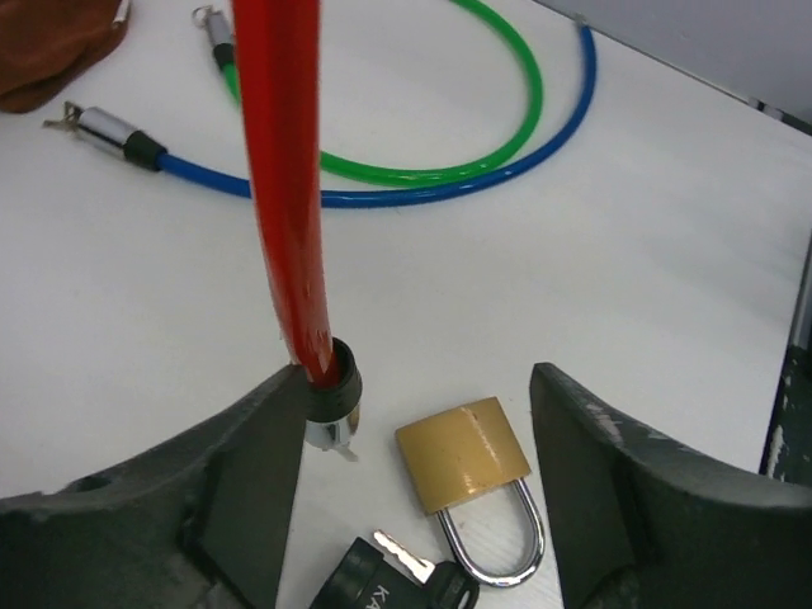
Question: Please estimate the fingertips' distance from the brass padlock located at (471, 456). Measure in cm.
Answer: Distance is 17.7 cm.

Question: How far apart are the fingertips and the black padlock located at (381, 584) (cm)?
Answer: 16.1 cm.

